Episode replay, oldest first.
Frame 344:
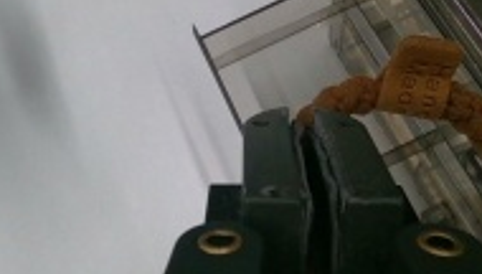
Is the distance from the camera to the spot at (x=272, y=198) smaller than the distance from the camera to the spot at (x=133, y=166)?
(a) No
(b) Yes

b

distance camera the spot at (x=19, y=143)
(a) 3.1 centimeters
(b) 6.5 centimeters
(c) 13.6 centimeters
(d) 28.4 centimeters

d

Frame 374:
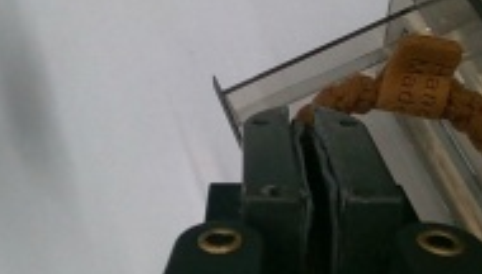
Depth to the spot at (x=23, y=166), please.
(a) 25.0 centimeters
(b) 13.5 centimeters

a

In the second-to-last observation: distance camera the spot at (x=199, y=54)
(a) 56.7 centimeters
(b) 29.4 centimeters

b

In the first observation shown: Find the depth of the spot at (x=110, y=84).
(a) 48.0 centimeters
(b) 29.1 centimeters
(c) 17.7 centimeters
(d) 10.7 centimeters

b

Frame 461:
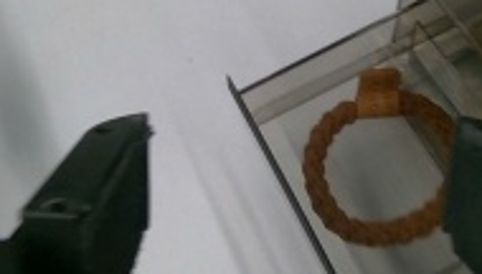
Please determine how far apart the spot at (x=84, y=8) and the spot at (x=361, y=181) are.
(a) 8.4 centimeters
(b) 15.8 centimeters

b

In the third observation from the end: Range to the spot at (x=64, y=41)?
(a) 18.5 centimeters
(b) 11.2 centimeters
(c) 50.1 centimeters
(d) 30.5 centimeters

d

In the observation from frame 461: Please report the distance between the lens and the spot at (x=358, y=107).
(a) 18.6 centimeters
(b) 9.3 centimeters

a

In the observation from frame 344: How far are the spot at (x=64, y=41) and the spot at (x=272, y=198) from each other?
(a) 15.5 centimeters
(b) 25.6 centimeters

b

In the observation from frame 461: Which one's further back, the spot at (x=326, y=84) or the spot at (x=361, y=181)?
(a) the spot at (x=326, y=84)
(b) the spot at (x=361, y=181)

b

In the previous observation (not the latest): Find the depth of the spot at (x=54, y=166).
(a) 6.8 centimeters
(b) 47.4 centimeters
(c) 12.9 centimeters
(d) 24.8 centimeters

d

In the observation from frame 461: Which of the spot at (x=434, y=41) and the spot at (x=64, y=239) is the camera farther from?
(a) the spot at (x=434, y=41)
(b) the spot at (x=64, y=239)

a

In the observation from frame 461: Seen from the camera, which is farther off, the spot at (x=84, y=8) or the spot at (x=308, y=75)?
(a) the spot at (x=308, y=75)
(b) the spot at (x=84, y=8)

b

